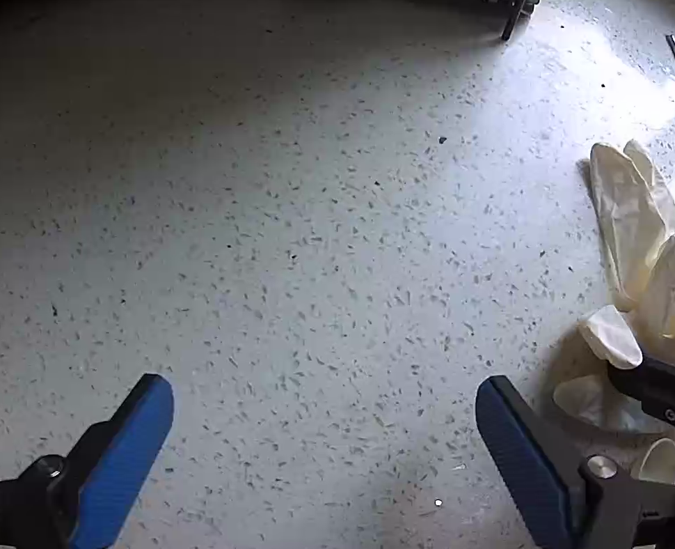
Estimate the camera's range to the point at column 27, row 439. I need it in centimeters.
It's 12.3 centimeters away.
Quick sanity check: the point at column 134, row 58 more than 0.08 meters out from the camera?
Yes.
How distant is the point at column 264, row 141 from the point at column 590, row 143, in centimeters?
Straight line: 15.0 centimeters.
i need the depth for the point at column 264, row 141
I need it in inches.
Around 6.3 inches.
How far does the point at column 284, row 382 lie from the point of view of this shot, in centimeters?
Approximately 13.6 centimeters.
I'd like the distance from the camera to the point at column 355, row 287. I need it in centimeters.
That's 14.5 centimeters.
